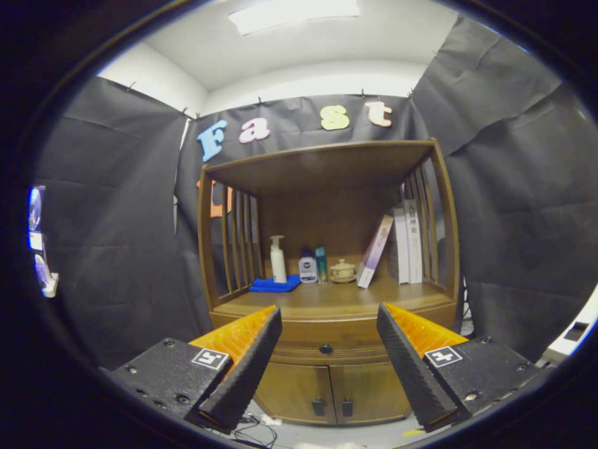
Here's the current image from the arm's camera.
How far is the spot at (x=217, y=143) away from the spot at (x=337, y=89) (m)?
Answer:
~1.102 m
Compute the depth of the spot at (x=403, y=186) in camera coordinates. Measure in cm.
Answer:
I'd say 62.4 cm.
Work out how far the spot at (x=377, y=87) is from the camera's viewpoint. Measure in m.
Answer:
1.227 m, roughly.
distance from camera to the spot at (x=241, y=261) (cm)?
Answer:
Its depth is about 61.2 cm.
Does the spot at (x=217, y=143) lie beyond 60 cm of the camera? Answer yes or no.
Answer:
Yes
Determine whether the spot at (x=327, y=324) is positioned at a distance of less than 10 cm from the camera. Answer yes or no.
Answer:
No
